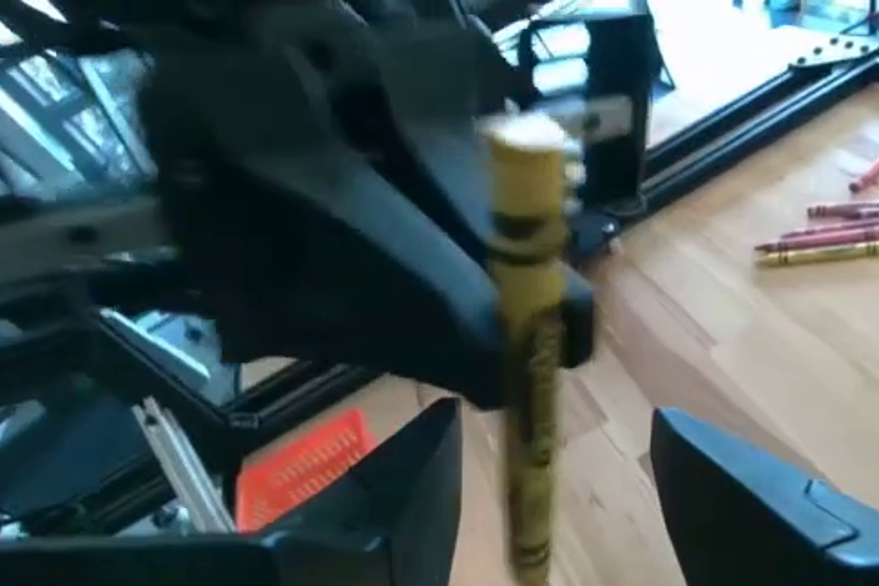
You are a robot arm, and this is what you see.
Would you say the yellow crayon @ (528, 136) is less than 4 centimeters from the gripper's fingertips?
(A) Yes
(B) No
(B) No
